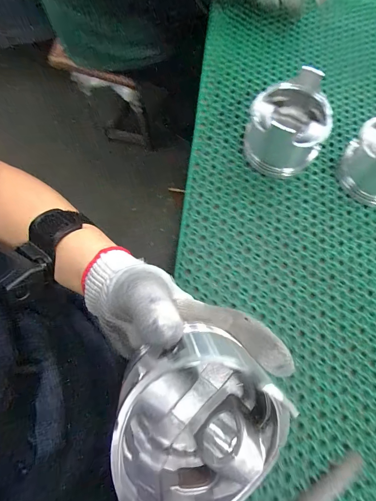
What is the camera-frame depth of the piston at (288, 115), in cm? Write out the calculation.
Edge pixels: (301, 67), (301, 171)
Physical size across the view ≈ 12.0 cm
Apparent size = 171 − 67 = 104 px
Focal length ≈ 280 px
Depth = focal length × physical size / apparent size = 280 × 12.0 / 104 = 32.3 cm
